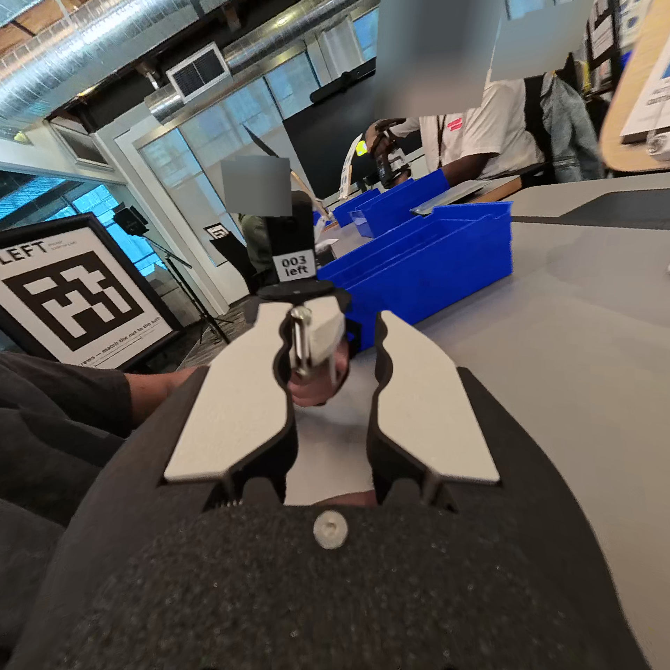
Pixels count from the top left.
Looking at the spot at pixel x=597, y=66 and the spot at pixel x=278, y=233, the one further back is the spot at pixel x=597, y=66.
Looking at the spot at pixel x=286, y=44 and the spot at pixel x=424, y=408, the one further back is the spot at pixel x=286, y=44.
Looking at the spot at pixel x=323, y=109 and the spot at pixel x=330, y=231, the one further back is the spot at pixel x=323, y=109.
In camera coordinates, the spot at pixel x=307, y=321 has a depth of 14 cm.
The straight-line distance between the spot at pixel x=278, y=233 and the spot at pixel x=330, y=231 is 156 cm.
Going straight from the spot at pixel x=323, y=109 to the spot at pixel x=286, y=44 covers 107 cm.
From the spot at pixel x=597, y=66 to the spot at pixel x=307, y=321 it is 134 cm.
